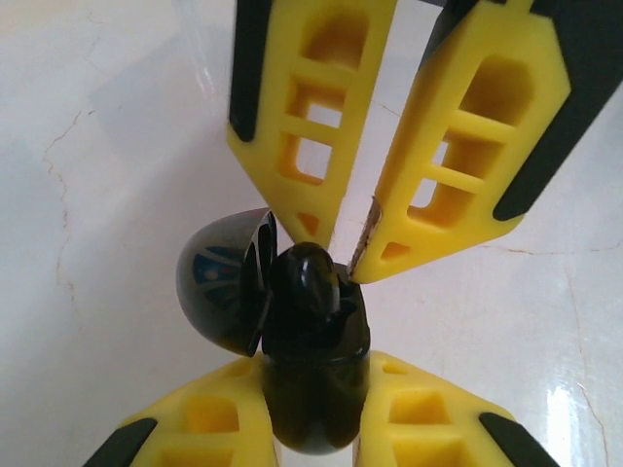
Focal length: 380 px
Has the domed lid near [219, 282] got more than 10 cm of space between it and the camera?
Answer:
No.
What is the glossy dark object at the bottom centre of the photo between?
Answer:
two yellow gripper fingers
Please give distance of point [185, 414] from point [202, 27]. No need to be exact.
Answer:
Approximately 49 cm.
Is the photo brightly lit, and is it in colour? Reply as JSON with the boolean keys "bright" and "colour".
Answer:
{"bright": true, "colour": true}
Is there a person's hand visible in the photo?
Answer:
No, there is no person's hand in view.
